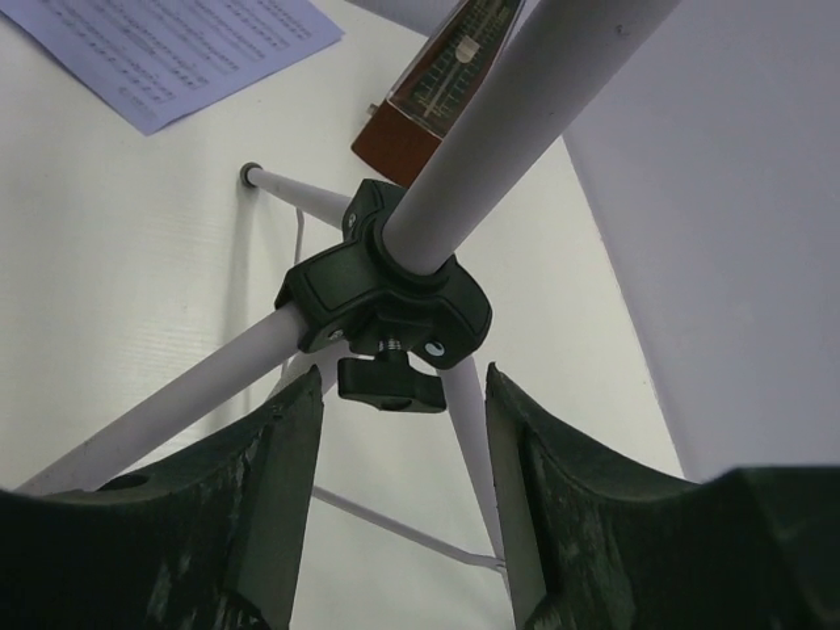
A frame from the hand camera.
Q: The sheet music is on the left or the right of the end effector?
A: Left.
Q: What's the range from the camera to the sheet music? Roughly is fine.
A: 45 cm.
